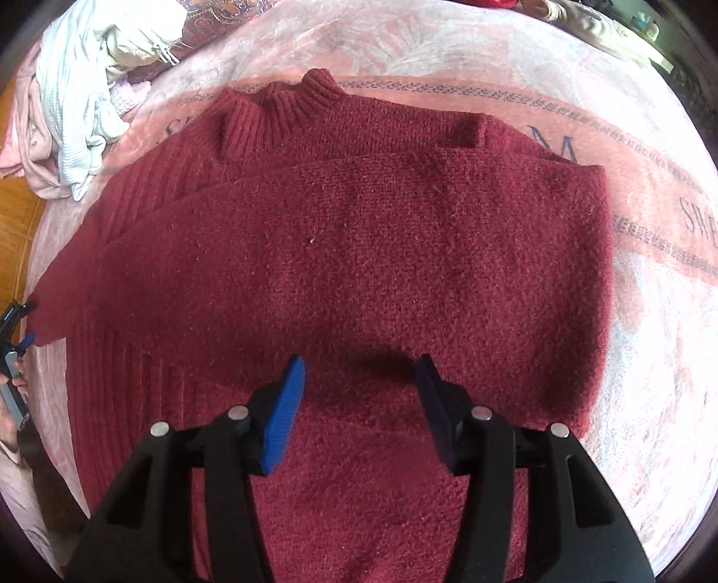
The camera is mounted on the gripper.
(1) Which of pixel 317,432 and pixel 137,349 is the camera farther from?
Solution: Of pixel 317,432 and pixel 137,349, the camera is farther from pixel 137,349.
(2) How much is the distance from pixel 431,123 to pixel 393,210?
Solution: The vector from pixel 431,123 to pixel 393,210 has a length of 2.7in.
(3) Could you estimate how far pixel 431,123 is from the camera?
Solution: Measured from the camera, pixel 431,123 is 5.8in away.
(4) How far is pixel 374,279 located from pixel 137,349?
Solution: Between pixel 374,279 and pixel 137,349, the distance is 7.5in.
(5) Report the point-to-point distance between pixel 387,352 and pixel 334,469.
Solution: The direct distance between pixel 387,352 and pixel 334,469 works out to 2.9in.
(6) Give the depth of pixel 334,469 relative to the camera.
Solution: The photo places pixel 334,469 at a depth of 5.2in.
